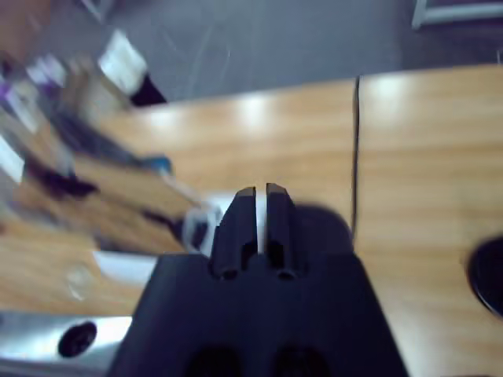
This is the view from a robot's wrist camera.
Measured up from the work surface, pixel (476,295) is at 0 cm.
